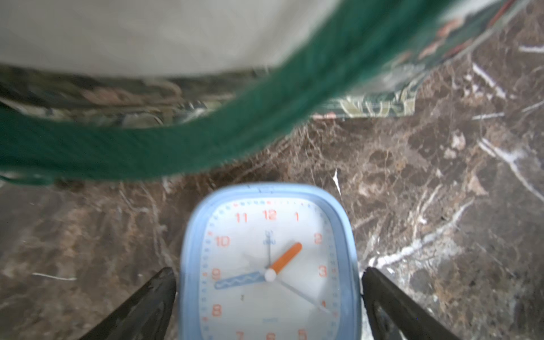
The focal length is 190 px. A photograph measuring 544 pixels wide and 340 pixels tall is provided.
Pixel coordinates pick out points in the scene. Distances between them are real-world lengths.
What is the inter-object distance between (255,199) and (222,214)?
0.063 feet

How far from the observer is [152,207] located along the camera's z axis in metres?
0.14

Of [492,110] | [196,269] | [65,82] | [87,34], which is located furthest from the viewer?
[492,110]

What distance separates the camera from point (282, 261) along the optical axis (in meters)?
0.10

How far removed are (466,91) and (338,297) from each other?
0.20 m

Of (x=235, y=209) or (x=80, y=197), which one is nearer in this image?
(x=235, y=209)

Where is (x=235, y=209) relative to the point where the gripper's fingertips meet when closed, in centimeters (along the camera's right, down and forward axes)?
(-1.9, -3.0, 1.0)

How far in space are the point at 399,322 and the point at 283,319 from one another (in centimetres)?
4.8

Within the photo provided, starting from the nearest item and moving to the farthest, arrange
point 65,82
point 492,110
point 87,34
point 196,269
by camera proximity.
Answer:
point 87,34, point 65,82, point 196,269, point 492,110

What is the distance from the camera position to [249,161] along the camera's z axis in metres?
0.15

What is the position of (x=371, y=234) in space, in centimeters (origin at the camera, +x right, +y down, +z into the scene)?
(7.3, 4.4, 13.6)

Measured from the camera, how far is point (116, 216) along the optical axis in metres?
0.13

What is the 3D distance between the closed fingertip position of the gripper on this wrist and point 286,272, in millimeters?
9

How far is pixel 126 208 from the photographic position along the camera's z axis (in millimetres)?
136

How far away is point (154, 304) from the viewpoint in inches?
3.01

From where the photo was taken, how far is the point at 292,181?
0.14 m

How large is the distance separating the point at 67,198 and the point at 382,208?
9.03 inches

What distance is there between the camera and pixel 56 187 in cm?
13.8

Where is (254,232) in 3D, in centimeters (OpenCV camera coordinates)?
(-0.8, 3.1, 10.2)

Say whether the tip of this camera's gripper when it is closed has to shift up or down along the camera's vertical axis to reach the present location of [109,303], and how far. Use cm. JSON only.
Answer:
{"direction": "down", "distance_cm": 3.0}

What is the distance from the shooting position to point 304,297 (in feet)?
0.31

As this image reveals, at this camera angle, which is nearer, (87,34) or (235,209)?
(87,34)

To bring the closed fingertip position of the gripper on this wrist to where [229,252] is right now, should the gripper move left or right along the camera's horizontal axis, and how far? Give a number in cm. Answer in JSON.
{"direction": "left", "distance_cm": 2.1}

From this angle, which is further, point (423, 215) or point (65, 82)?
point (423, 215)

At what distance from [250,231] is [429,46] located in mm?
120

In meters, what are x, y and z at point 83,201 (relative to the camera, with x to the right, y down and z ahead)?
(-0.133, 0.021, 0.136)

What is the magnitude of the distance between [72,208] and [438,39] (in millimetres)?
236
